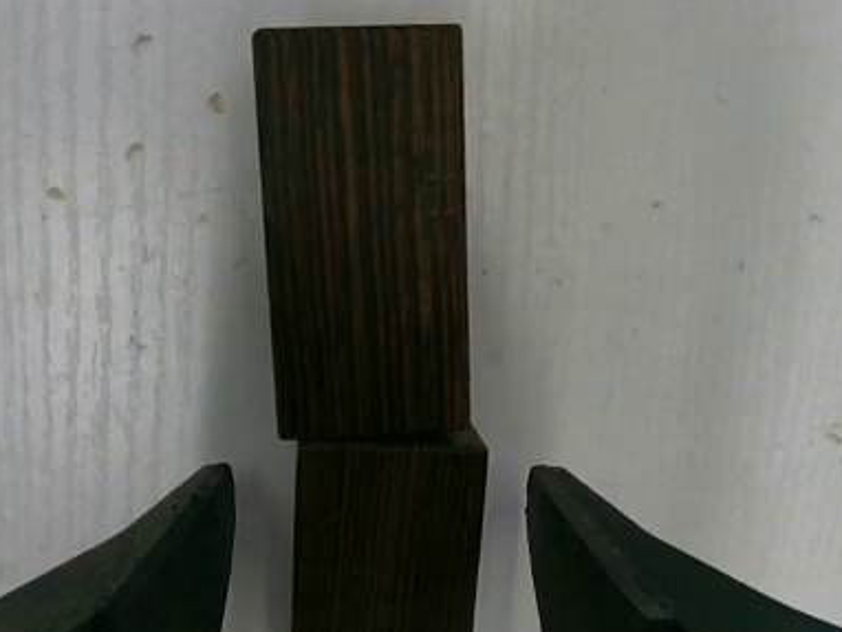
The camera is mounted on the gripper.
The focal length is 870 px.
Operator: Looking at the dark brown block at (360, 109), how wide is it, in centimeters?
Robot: Approximately 2.7 cm.
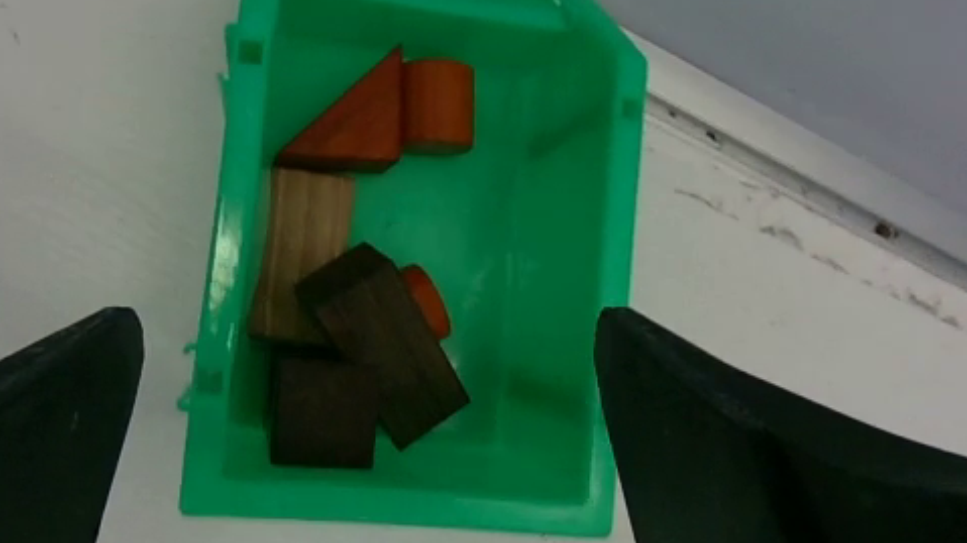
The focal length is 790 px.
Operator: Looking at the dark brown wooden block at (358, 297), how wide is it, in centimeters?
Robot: Approximately 2.4 cm.
